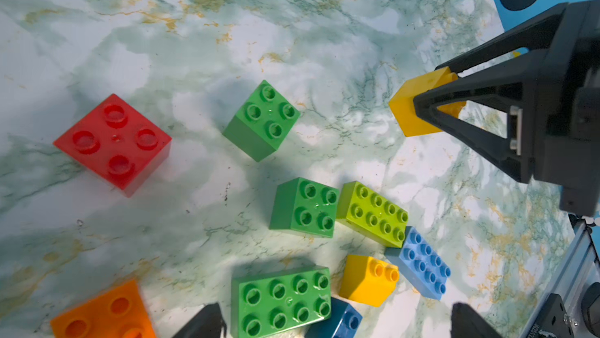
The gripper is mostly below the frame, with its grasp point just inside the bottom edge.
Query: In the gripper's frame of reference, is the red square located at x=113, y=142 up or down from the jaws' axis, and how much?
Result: up by 4.0 cm
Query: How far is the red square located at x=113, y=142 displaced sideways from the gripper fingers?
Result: left by 10.2 cm
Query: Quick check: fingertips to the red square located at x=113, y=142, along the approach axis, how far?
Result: about 5.6 cm
